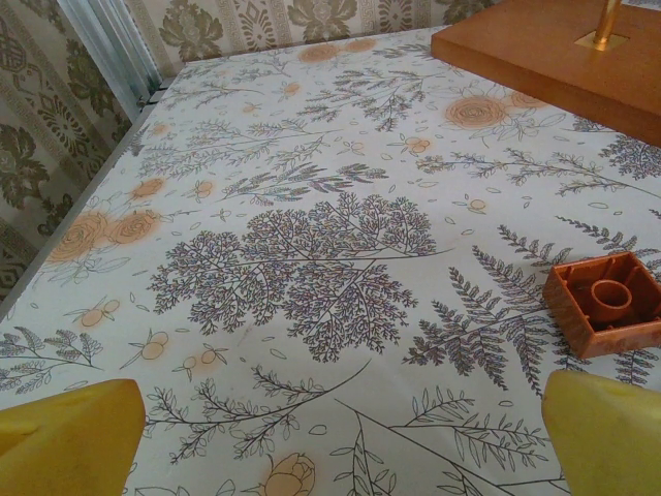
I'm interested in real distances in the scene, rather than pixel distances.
Point x=208, y=234 is how far from point x=298, y=39? Use a full sentence. The distance of point x=298, y=39 from point x=208, y=234 is about 276mm.
Measure how far point x=44, y=467 and point x=523, y=471 are from each other. Use a full sentence. Point x=44, y=467 and point x=523, y=471 are 137mm apart.
Estimate how far from the lens point x=462, y=147 is. Use a full sentence. Relative to the camera, point x=462, y=147 sits at a depth of 254mm.
How far does point x=298, y=39 lie from the point of view of this shot? Use a full sentence. Point x=298, y=39 is at a depth of 418mm.
Tell me how far into the scene point x=44, y=467 sits, measured from the camera. Use a full sentence. The camera is separated from point x=44, y=467 by 66mm.
What's the range from the camera to point x=523, y=471? Use a full sentence. The camera depth at point x=523, y=471 is 135mm.
